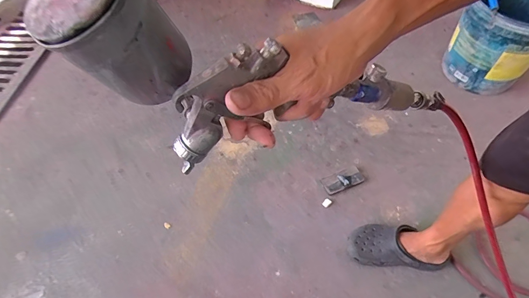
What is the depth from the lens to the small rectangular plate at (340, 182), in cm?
111.4
